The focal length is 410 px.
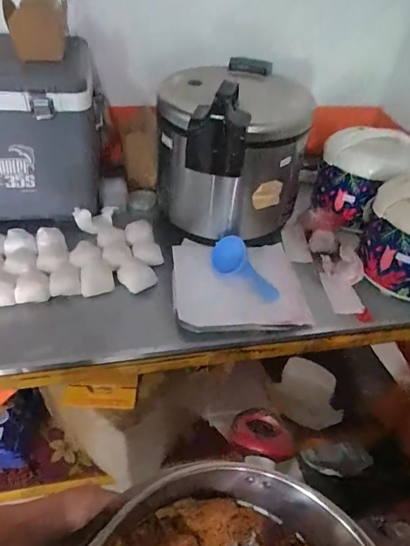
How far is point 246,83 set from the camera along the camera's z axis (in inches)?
39.55

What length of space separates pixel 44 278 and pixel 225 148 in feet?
1.611

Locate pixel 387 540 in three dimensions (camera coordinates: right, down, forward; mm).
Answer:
(515, 756, 1166)

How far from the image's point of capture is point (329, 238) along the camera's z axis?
1.071 meters

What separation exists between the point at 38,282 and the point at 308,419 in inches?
40.50

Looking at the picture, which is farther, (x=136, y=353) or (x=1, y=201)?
(x=1, y=201)

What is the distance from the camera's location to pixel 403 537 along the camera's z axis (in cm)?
115.9

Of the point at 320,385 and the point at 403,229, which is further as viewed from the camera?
the point at 320,385

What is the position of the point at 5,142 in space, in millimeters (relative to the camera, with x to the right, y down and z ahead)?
(-447, -293, 926)

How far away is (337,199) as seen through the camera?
1.103 metres

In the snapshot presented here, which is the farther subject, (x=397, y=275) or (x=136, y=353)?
(x=397, y=275)

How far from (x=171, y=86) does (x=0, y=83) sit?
384 millimetres

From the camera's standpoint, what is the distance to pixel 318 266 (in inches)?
42.23

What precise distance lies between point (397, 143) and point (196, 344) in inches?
30.53

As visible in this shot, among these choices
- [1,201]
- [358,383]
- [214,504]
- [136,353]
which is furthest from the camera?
[358,383]

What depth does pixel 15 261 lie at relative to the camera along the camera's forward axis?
0.957m

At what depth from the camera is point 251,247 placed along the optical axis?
1074 millimetres

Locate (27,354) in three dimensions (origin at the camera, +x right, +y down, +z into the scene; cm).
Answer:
(-33.6, 15.5, 78.3)

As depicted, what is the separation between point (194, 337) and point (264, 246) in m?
0.349

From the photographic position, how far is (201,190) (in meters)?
0.991

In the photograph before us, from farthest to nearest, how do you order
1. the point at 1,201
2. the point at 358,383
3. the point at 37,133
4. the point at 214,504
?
the point at 358,383 > the point at 1,201 > the point at 37,133 > the point at 214,504

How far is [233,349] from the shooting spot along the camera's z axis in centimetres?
87.1

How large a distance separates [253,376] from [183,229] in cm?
67.4
